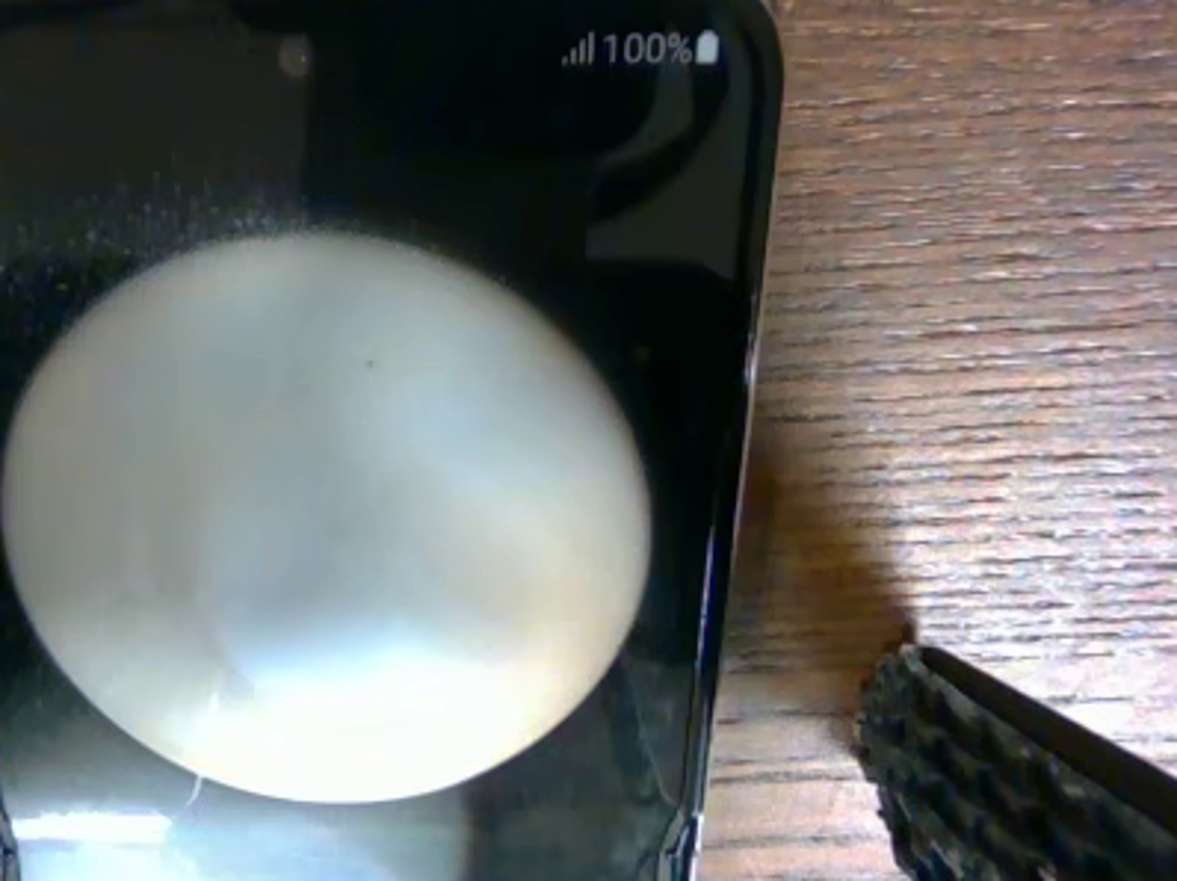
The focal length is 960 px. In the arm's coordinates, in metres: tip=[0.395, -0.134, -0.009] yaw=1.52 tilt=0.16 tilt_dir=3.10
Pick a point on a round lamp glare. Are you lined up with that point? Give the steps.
Round lamp glare: at (323, 512)
Spot straight below the gripper: (436, 691)
Gap right in the picture ≈ -0.009 m
Gap up in the picture ≈ 0.025 m
Picture right, in the arm's axes = (cos(yaw), sin(yaw)) = (cos(1.52), sin(1.52)) = (0.051, 0.999)
Picture up, in the arm's axes = (-sin(yaw), cos(yaw)) = (-0.999, 0.051)
Move = gap right · picture right + gap up · picture up = -0.009 · (0.051, 0.999) + 0.025 · (-0.999, 0.051) = (-0.025, -0.008) m
Goal = tip + move = (0.395, -0.134) + (-0.025, -0.008) = (0.370, -0.142) m
Length of the move = √((-0.025)² + (-0.008)²) = 0.026 m
Lined up (within 0.02 m)? 0.026 ≥ 0.02, so no
